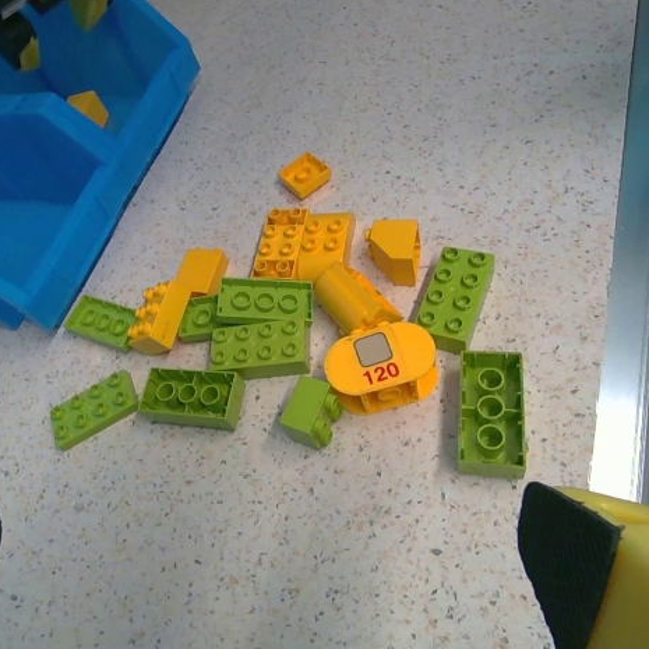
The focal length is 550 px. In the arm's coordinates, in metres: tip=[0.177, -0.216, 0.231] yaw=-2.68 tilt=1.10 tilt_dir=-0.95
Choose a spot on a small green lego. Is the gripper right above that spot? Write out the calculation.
Small green lego: pixel (92, 411)
Where the gripper would land: (394, 623)
Gap right in the picture ≈ -0.188 m
Gap up in the picture ≈ 0.132 m
Picture right, in the arm's axes = (cos(yaw), sin(yaw)) = (cos(-2.68), sin(-2.68)) = (-0.895, -0.445)
Picture up, in the arm's axes = (-sin(yaw), cos(yaw)) = (0.445, -0.895)
Move = gap right × picture right + gap up × picture up = -0.188 × (-0.895, -0.445) + 0.132 × (0.445, -0.895) = (0.227, -0.034) m
Target = tip + move = (0.177, -0.216) + (0.227, -0.034) = (0.404, -0.250) m
Distance to move = √(0.227² + (-0.034)²) = 0.230 m
Lined up (within 0.02 m)? 0.230 ≥ 0.02, so no
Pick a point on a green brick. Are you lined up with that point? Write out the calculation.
Green brick: pixel (493, 447)
Where the gripper would land: (394, 623)
Gap right in the picture ≈ 0.062 m
Gap up in the picture ≈ 0.077 m
Picture right, in the arm's axes = (cos(yaw), sin(yaw)) = (cos(-2.68), sin(-2.68)) = (-0.895, -0.445)
Picture up, in the arm's axes = (-sin(yaw), cos(yaw)) = (0.445, -0.895)
Move = gap right × picture right + gap up × picture up = 0.062 × (-0.895, -0.445) + 0.077 × (0.445, -0.895) = (-0.021, -0.097) m
Target = tip + move = (0.177, -0.216) + (-0.021, -0.097) = (0.156, -0.313) m
Distance to move = √((-0.021)² + (-0.097)²) = 0.099 m
Lined up (within 0.02 m)? 0.099 ≥ 0.02, so no
